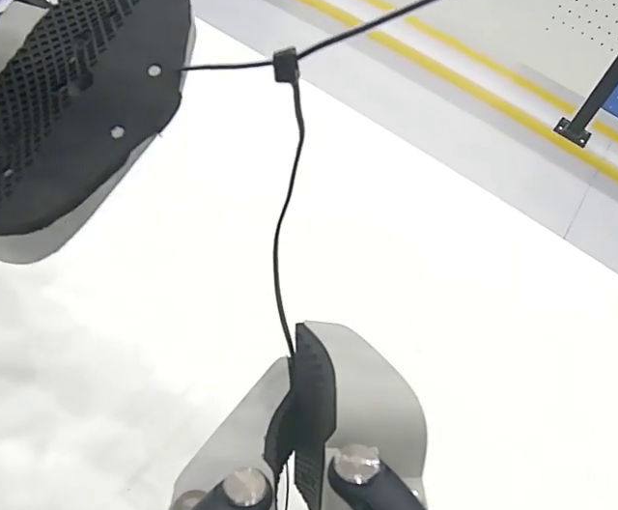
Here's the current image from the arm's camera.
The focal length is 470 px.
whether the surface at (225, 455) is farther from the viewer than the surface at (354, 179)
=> no
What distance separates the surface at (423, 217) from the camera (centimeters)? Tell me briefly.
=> Estimated at 42.8 centimeters.
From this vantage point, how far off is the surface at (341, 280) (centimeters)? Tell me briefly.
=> About 36.5 centimeters.
